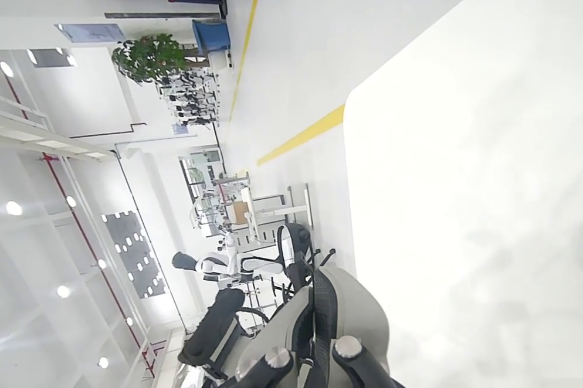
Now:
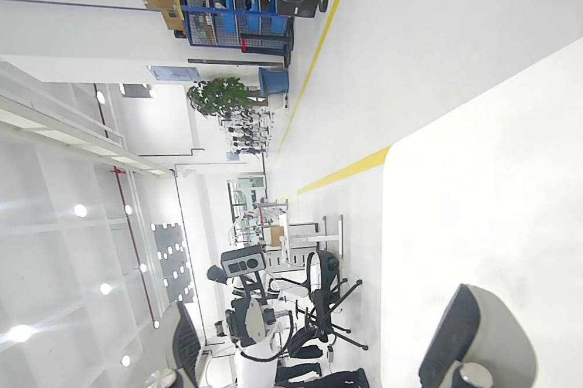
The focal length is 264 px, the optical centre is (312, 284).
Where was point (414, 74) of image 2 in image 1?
[366, 15]
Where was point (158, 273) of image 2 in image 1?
[120, 267]
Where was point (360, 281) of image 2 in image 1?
[333, 250]
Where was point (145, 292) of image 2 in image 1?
[109, 289]
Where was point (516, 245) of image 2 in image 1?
[496, 195]
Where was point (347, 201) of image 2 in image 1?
[310, 167]
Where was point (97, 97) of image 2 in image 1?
[1, 69]
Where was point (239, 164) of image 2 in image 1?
[189, 137]
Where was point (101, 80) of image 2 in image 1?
[1, 46]
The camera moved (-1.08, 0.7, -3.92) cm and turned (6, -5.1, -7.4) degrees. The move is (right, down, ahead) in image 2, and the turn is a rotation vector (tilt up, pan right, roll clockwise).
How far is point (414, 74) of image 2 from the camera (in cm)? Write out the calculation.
Same point in image 1: (366, 15)
Lens distortion: small
Without the rotation = (366, 15) rotated by (-6, 5.1, 7.4) degrees = (415, 70)
Shift in y = 70 − 74 = -4 px, too small to triangulate
Depth by eye ≈ 144.1 cm
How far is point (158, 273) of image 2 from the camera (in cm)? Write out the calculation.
Same point in image 1: (120, 267)
Lens distortion: small
Without the rotation = (120, 267) rotated by (-6, 5.1, 7.4) degrees = (156, 273)
Shift in x = 156 − 158 = -2 px, too small to triangulate
Depth by eye ≈ 662.8 cm
